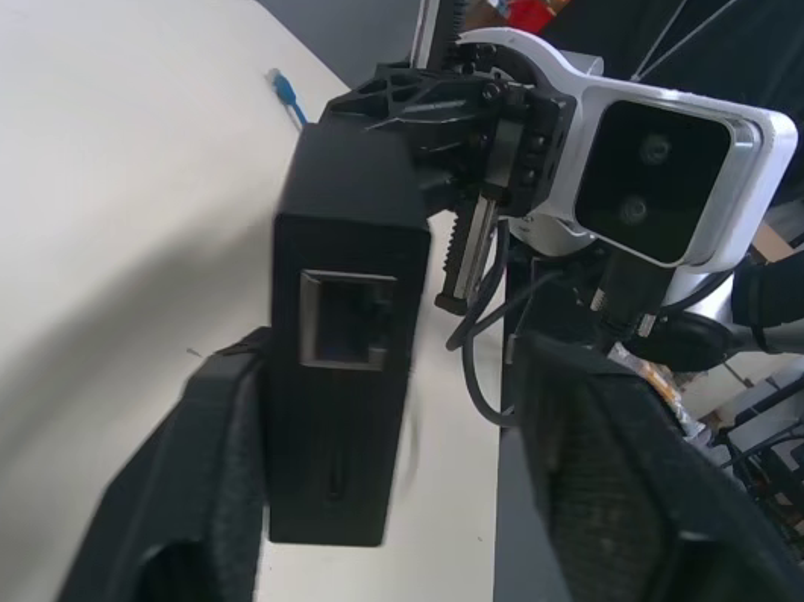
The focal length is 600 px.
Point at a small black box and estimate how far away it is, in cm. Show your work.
Position in the image: (352, 237)
Endpoints: (273, 331), (414, 338)
Span in pixels = sqrt((414 - 273)^2 + (338 - 331)^2) = 141 px
True span: about 1.8 cm
Distance from the camera = focal length * true span / span in pixels = 600 * 1.8 / 141 = 7.7 cm
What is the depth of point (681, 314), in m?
0.34
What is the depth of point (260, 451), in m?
0.08
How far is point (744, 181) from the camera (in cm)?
14.0
